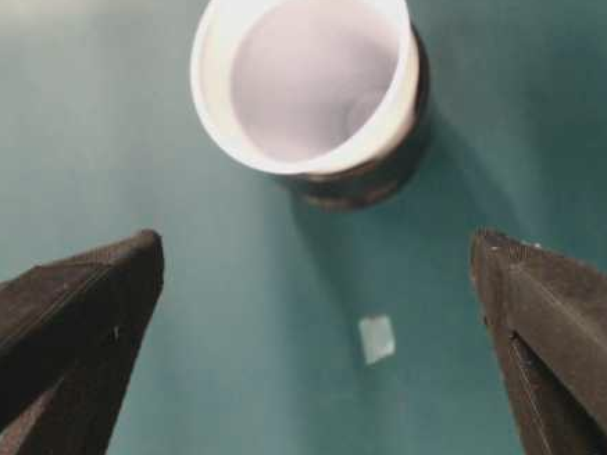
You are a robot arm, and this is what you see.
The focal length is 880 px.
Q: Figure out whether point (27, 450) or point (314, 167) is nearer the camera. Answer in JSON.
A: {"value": "point (27, 450)"}
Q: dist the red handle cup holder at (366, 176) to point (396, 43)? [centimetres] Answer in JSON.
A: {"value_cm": 4.9}
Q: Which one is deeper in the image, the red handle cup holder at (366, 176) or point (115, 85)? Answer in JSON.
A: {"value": "point (115, 85)"}
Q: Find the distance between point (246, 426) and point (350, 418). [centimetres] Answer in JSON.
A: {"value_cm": 4.2}
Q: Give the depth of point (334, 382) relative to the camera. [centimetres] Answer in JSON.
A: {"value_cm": 34.2}
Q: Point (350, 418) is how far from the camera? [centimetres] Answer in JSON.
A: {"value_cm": 33.8}
